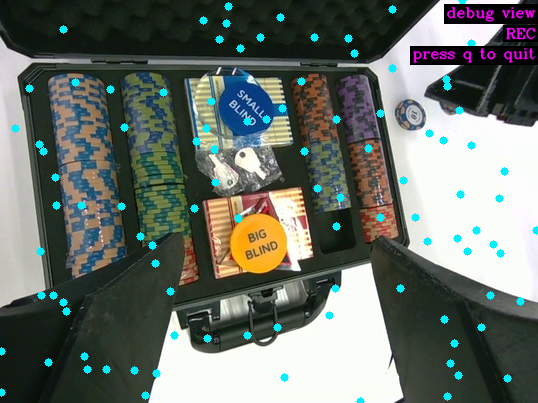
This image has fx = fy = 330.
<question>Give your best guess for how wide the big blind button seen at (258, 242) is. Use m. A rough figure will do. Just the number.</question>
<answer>0.05</answer>
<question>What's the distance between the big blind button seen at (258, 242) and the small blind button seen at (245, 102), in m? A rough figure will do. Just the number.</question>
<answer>0.12</answer>
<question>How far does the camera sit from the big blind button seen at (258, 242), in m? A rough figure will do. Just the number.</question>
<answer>0.27</answer>
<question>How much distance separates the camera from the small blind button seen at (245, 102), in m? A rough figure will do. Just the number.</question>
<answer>0.28</answer>
